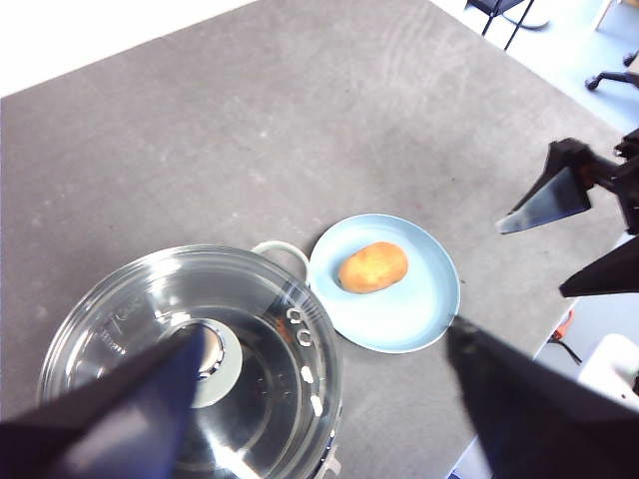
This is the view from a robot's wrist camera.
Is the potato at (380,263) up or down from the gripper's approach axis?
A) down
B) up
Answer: A
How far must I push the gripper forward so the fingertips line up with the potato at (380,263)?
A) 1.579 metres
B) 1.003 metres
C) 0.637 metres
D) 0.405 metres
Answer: D
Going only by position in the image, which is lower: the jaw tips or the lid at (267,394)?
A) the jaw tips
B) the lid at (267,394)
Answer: B
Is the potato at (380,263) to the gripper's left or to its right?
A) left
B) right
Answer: B
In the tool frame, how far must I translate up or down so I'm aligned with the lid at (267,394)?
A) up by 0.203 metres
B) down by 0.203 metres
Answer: B
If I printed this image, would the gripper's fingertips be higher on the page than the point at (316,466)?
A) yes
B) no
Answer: A
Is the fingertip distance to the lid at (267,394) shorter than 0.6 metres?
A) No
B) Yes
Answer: B
